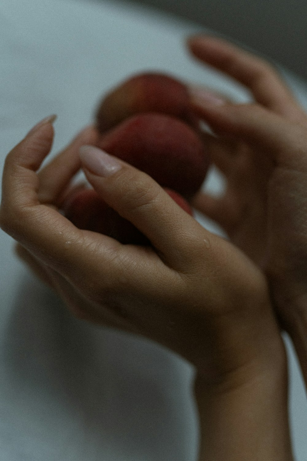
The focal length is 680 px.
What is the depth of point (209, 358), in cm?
33.9
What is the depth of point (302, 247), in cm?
35.5
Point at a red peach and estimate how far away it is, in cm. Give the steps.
Position in the image: (108, 217)
Edge pixels: (64, 211), (192, 215)
Apparent size = √((192 - 64)² + (215 - 211)²) = 128 px
Physical size ≈ 6.2 cm
Distance from the camera = focal length · physical size / apparent size = 680 · 6.2 / 128 = 32.9 cm
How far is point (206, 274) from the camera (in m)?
0.313
